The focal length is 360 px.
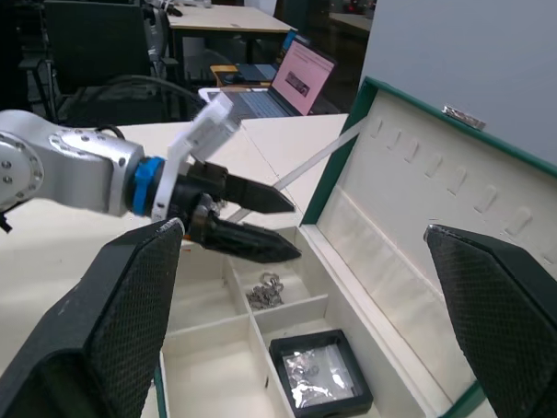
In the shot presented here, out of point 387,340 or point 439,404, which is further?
point 387,340

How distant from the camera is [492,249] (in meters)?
0.077

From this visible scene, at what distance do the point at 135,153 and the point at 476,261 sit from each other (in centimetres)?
24.3

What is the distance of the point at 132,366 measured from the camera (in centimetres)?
6.8

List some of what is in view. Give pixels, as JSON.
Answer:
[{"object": "thin silver chain", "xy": [264, 293]}]

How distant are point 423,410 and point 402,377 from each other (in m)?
0.024

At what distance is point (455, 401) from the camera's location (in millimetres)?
245

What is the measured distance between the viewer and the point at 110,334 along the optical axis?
6.1cm

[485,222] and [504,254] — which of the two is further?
[485,222]

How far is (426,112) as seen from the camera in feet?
0.909

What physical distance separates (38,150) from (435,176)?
0.935 ft

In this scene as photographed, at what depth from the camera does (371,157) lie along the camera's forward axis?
0.336m

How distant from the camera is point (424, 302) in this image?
274 millimetres

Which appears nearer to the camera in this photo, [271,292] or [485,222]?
[485,222]

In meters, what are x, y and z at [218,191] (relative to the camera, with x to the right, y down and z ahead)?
(-0.046, -0.013, 0.279)

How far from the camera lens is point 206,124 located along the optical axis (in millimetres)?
237

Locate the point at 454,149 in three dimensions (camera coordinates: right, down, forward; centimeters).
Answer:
(12.8, -4.3, 26.1)

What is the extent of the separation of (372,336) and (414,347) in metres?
0.033
